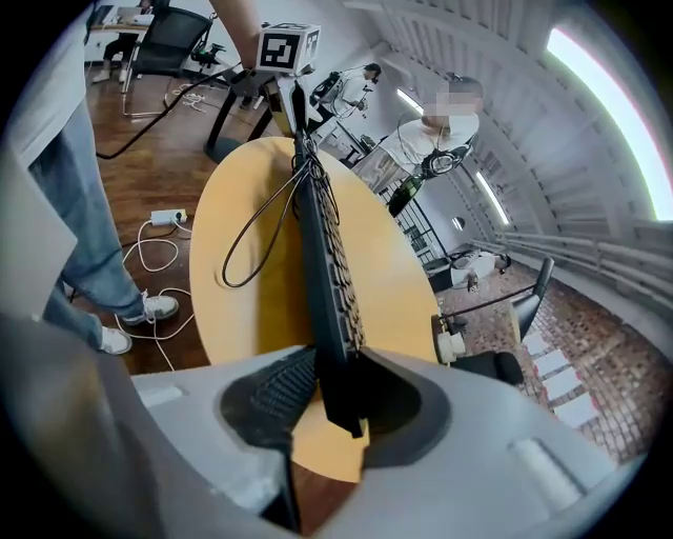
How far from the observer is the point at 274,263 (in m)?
0.168

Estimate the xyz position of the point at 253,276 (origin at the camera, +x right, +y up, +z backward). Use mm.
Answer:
(-81, -7, -143)

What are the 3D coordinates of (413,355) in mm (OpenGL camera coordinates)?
(174, -198, -316)

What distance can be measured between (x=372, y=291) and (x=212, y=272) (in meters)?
0.259

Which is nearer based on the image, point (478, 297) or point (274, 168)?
point (274, 168)

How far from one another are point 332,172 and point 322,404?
565mm

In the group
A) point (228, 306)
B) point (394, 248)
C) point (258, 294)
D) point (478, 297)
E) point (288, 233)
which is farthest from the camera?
point (478, 297)

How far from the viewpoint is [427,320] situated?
1.656ft

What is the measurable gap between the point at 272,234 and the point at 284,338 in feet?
0.394

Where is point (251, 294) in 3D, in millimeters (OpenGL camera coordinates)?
(-79, -23, -134)

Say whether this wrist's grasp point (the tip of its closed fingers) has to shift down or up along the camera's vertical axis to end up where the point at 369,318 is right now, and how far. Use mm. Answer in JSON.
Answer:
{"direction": "down", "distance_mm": 29}

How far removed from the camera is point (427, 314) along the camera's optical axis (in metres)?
0.536

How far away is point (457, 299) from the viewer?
9.545 ft

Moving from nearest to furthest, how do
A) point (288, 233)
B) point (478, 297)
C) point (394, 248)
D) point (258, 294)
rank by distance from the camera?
point (258, 294) → point (288, 233) → point (394, 248) → point (478, 297)

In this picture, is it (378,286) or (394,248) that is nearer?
(378,286)

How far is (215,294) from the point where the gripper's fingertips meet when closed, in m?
0.099

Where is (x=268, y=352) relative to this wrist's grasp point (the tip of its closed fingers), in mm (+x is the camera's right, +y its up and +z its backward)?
(-53, -19, -15)

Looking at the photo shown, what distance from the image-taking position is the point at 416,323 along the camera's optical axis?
412 millimetres

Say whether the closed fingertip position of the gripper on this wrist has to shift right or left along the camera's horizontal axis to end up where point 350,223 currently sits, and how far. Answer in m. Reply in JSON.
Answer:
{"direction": "right", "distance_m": 0.039}

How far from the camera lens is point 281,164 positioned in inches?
10.50

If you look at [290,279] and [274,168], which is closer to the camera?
[290,279]

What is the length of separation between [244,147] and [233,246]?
0.698 ft

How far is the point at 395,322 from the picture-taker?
0.317m

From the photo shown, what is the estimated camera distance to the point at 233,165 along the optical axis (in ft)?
0.585

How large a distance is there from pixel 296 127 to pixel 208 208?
0.758 feet

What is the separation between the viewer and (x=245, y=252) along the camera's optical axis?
14.7cm
